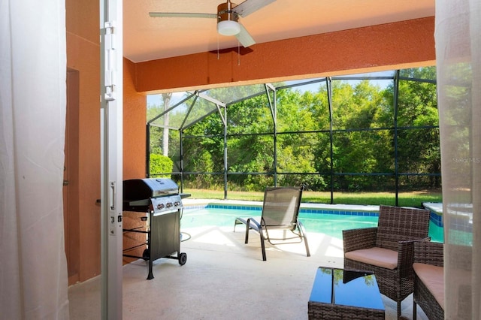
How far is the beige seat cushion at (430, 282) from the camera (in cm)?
219.4
